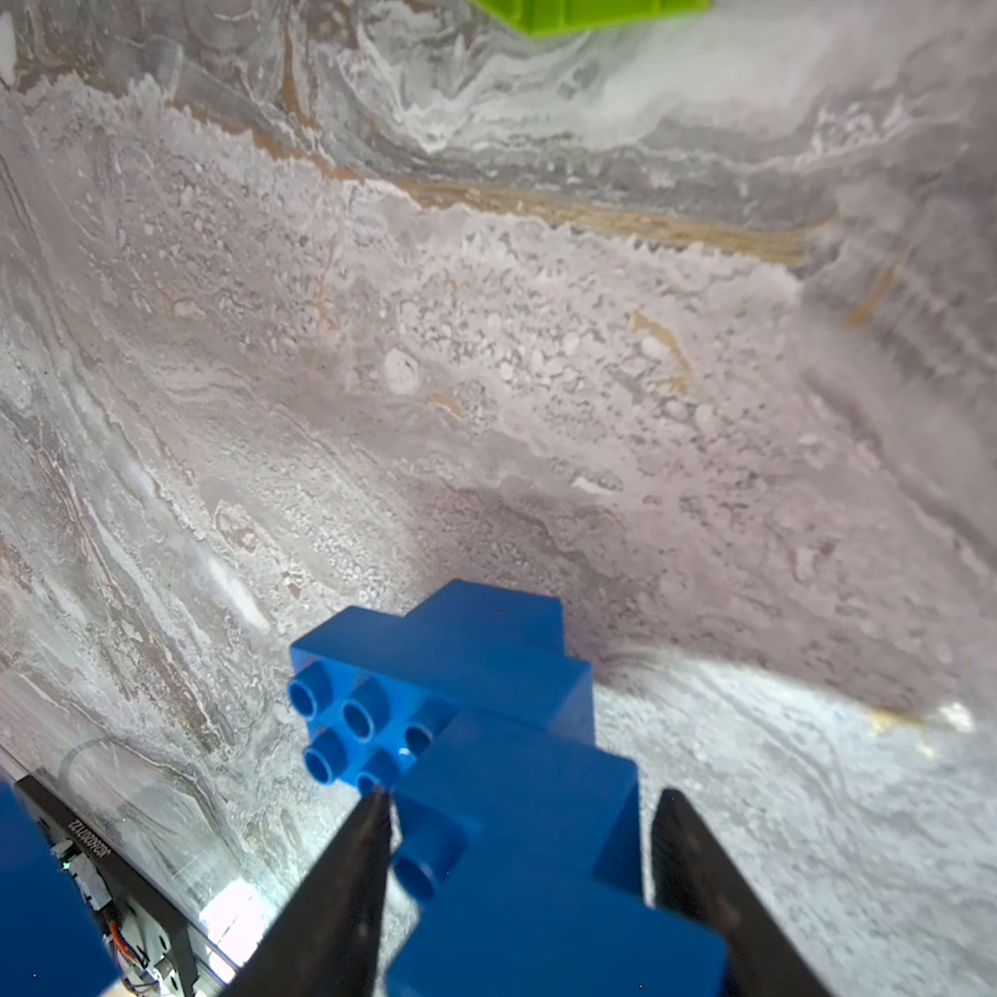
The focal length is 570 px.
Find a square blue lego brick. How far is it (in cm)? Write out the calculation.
Location: (532, 943)
Endpoints: (416, 928), (703, 928)
Size in the image = 703 − 416 = 287 px
Actual size ≈ 3.3 cm
Distance = focal length × actual size / size in the image = 570 × 3.3 / 287 = 6.6 cm
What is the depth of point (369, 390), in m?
0.144
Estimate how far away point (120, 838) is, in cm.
36.0
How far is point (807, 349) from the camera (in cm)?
9.3
